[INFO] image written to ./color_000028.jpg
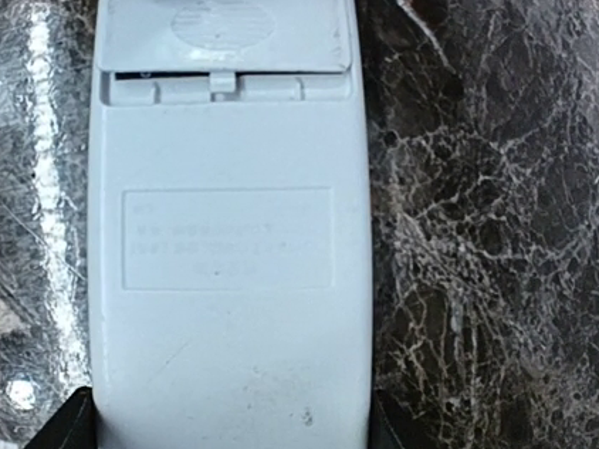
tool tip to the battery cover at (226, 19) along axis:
3.2 centimetres.
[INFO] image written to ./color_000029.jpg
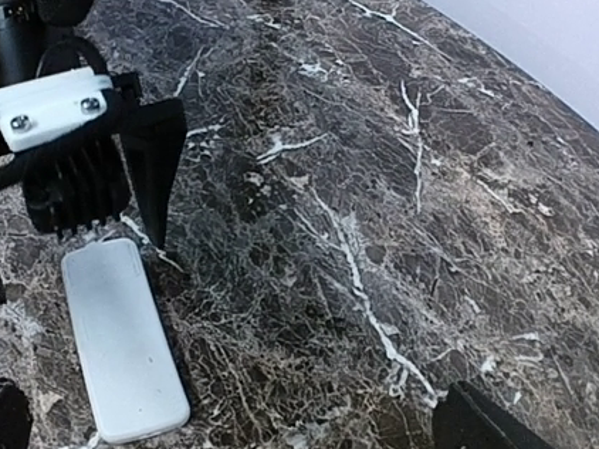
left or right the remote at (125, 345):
Left.
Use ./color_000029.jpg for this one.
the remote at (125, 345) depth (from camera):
27.1 centimetres.
